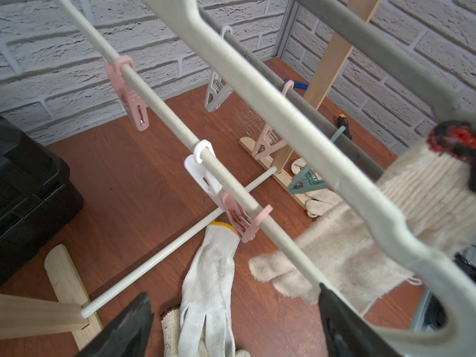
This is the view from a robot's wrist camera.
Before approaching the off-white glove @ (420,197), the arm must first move 0.100 m right and 0.032 m up.
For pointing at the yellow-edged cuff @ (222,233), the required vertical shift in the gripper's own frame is down.
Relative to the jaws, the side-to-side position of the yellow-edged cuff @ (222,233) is 0.029 m left.
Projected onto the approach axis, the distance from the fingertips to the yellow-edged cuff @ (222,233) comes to 0.232 m.
